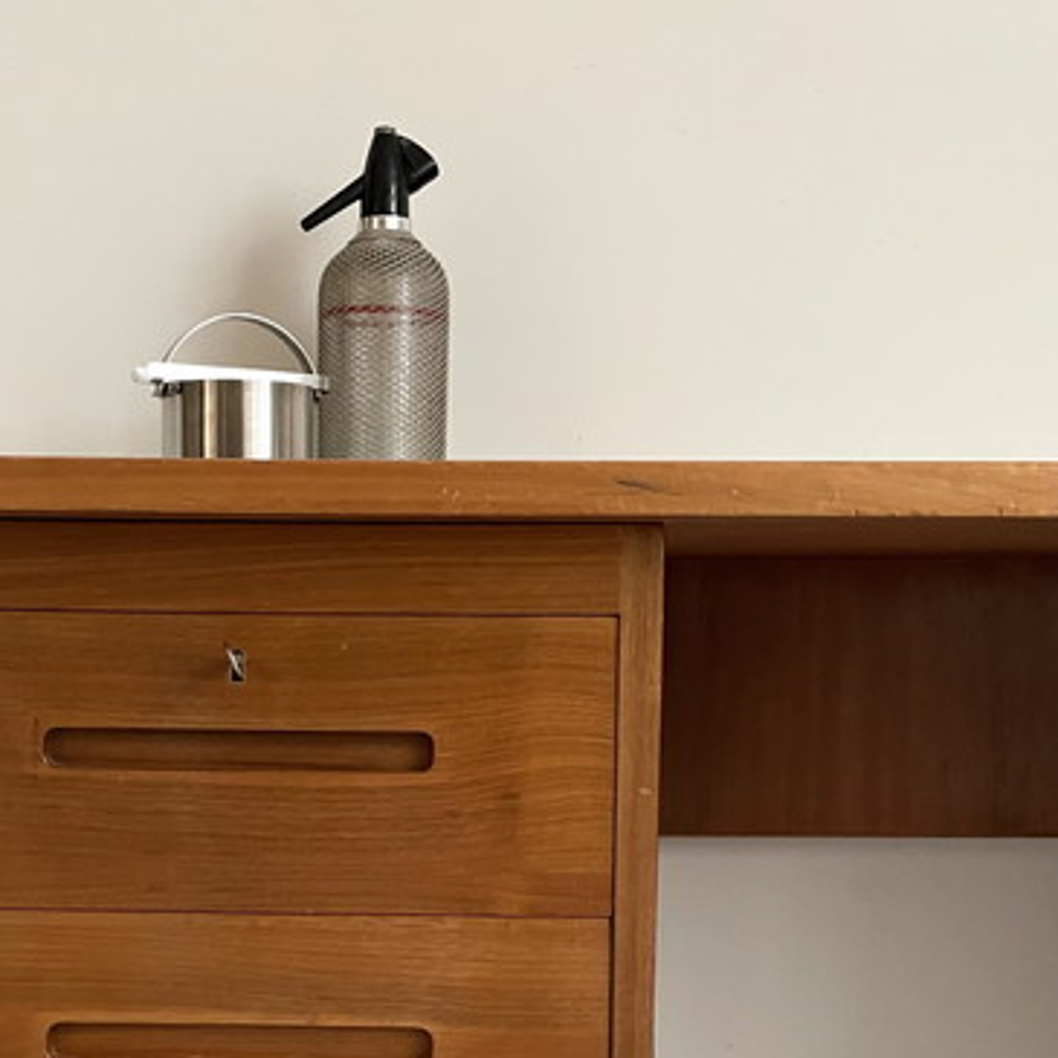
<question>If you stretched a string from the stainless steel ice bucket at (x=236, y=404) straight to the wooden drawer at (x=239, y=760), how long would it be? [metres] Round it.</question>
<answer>0.5m</answer>
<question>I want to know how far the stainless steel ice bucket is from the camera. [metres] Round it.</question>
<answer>2.2m</answer>
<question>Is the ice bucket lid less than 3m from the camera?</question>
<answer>yes</answer>
